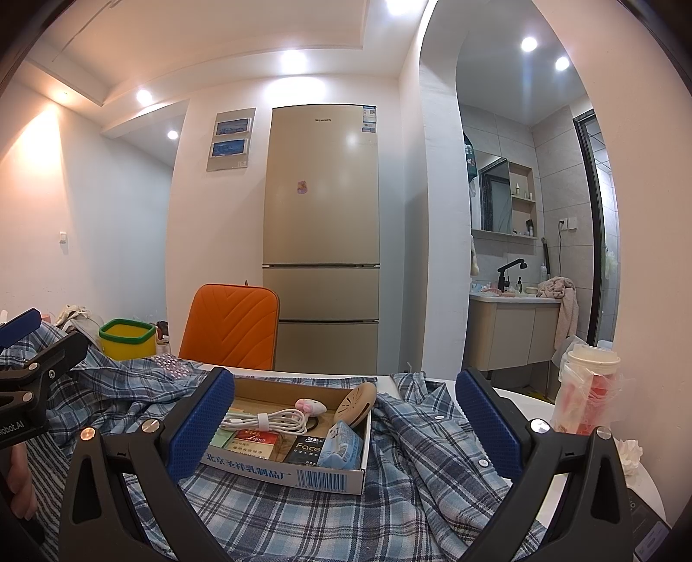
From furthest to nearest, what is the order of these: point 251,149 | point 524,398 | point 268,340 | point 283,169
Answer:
point 251,149 > point 283,169 > point 268,340 > point 524,398

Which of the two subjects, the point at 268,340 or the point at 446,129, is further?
the point at 446,129

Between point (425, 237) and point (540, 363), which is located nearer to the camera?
point (425, 237)

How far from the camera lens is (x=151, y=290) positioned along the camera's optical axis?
276.7 centimetres

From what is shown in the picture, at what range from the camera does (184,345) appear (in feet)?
2.28

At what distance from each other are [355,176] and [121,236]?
2.84 m

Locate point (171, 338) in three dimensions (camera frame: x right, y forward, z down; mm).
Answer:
(-1309, 1671, 352)

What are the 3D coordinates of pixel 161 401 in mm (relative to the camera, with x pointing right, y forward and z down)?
(-306, 336, 184)

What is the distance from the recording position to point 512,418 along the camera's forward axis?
0.211 feet

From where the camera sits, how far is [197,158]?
5.087ft

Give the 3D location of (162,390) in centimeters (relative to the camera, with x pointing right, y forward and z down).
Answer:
(-32.6, 36.6, 17.6)

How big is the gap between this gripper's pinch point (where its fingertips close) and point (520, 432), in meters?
0.09

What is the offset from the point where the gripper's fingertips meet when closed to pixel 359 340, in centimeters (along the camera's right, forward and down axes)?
(5.9, 105.3, 18.5)

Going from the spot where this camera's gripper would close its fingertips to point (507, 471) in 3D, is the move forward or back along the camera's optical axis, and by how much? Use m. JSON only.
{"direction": "back", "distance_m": 0.074}

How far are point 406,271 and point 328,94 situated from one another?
1.41m

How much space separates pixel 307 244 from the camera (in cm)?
113.9

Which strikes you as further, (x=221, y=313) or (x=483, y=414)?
(x=221, y=313)

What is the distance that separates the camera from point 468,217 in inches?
48.43

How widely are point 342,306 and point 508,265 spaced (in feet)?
4.00

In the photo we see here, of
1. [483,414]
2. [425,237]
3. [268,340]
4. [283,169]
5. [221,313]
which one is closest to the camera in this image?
[483,414]

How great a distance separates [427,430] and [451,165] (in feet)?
4.32

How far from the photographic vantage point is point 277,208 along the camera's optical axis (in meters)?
1.12

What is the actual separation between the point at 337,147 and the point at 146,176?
2.95m

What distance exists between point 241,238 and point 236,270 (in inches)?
8.47

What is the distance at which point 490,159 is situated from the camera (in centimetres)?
160.5

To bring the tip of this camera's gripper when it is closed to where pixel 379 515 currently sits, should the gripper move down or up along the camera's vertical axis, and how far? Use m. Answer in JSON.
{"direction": "down", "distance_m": 0.175}

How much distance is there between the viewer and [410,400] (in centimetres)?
41.4
